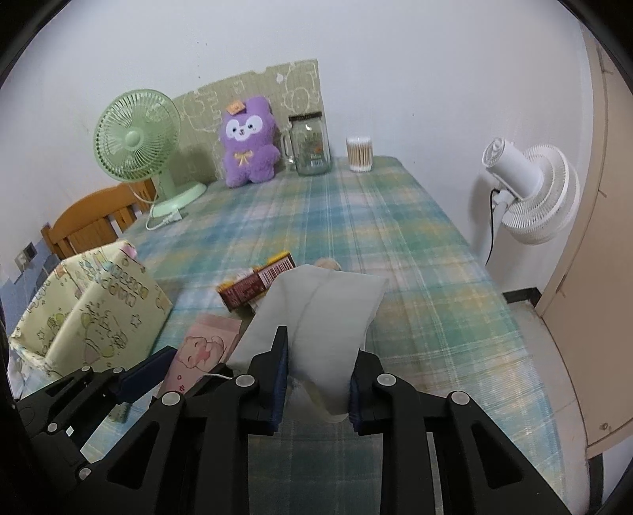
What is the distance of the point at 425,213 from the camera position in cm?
32.6

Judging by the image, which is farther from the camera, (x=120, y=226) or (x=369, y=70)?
(x=120, y=226)

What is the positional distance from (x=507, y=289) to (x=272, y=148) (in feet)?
3.737

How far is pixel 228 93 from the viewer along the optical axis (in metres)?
0.470

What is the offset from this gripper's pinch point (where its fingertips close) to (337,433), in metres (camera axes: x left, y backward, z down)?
(-0.014, -0.008, 0.070)

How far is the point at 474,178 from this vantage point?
585 mm

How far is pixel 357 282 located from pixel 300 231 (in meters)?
0.229

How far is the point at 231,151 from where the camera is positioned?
49.2cm

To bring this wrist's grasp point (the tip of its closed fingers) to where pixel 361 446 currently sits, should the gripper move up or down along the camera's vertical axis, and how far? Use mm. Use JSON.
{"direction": "down", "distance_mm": 76}

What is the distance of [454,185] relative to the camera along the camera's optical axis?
61.1cm

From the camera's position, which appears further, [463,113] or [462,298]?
[463,113]

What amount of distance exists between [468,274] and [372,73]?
0.528 metres

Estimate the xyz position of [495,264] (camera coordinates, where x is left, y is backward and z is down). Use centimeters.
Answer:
(-74.2, -79.6, -3.5)

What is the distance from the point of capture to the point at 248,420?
0.063 m

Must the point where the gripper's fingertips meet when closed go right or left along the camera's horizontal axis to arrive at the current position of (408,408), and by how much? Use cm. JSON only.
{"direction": "right", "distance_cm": 2.7}

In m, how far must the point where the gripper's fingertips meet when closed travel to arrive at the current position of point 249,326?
0.040

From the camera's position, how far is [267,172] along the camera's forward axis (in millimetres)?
523

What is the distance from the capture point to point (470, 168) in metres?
0.568

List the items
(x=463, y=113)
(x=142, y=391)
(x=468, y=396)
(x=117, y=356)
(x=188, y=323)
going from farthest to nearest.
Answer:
(x=463, y=113)
(x=188, y=323)
(x=117, y=356)
(x=142, y=391)
(x=468, y=396)

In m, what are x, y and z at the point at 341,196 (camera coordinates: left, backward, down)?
(-0.046, -0.402, -0.130)

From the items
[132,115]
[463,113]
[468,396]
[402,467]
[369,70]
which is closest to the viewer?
[402,467]

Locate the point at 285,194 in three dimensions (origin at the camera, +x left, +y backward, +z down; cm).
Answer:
(5.6, -44.8, -15.0)

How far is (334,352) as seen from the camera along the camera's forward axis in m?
0.092

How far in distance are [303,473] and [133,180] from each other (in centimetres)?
61.1

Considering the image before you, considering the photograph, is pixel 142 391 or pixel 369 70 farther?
pixel 369 70

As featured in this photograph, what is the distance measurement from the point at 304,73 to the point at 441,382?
64.4cm

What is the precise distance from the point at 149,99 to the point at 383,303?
0.570 metres
